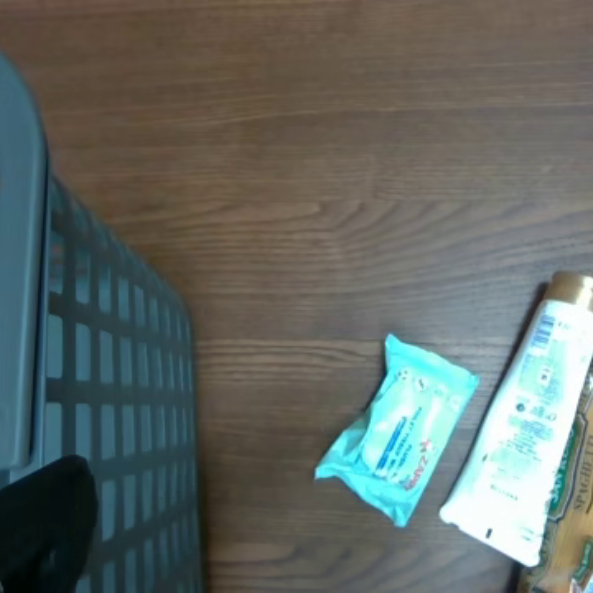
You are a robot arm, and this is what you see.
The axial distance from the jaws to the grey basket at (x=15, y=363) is 72 mm.
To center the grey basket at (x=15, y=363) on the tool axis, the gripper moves 112 mm to the left and 21 mm down.
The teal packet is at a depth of 399 mm.
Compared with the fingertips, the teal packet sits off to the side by 11 mm to the right.
